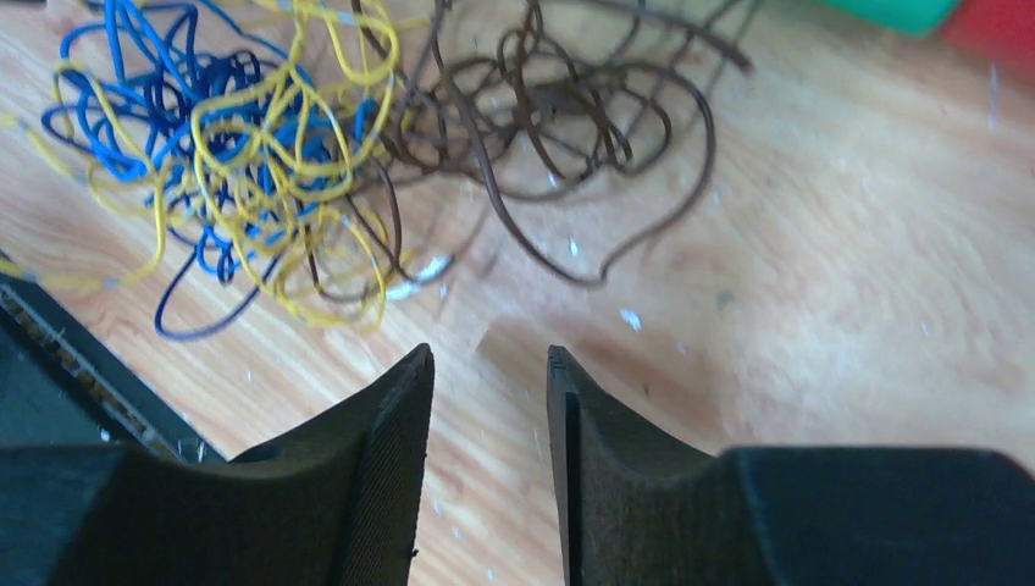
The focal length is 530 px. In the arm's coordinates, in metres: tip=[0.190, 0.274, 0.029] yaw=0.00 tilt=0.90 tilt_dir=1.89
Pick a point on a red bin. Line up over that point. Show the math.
Red bin: at (990, 27)
Where the gripper would land: (513, 351)
Gap right in the image ≈ 0.104 m
Gap up in the image ≈ 0.068 m
Image right, in the arm's axes = (cos(yaw), sin(yaw)) = (cos(0.00), sin(0.00)) = (1.000, 0.000)
Image up, in the arm's axes = (-sin(yaw), cos(yaw)) = (0.000, 1.000)
Move = gap right * image right + gap up * image up = 0.104 * (1.000, 0.000) + 0.068 * (0.000, 1.000) = (0.104, 0.068) m
Target = tip + move = (0.190, 0.274) + (0.104, 0.068) = (0.294, 0.342) m
Distance to move = sqrt(0.104^2 + 0.068^2) = 0.124 m
Lined up before the move (within 0.02 m)? 0.124 >= 0.02, so no
